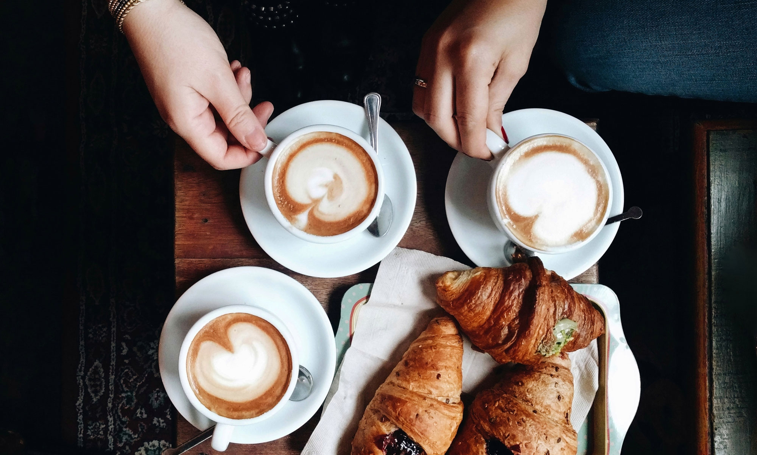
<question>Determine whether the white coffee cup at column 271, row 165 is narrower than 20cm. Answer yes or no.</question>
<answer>Yes</answer>
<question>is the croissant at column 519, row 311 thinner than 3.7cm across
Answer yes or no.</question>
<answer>No</answer>
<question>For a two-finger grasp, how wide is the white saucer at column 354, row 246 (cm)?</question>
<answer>Roughly 14.9cm</answer>
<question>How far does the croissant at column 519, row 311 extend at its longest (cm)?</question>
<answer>Roughly 14.3cm</answer>
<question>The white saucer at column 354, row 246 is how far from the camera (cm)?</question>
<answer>Roughly 51.4cm</answer>
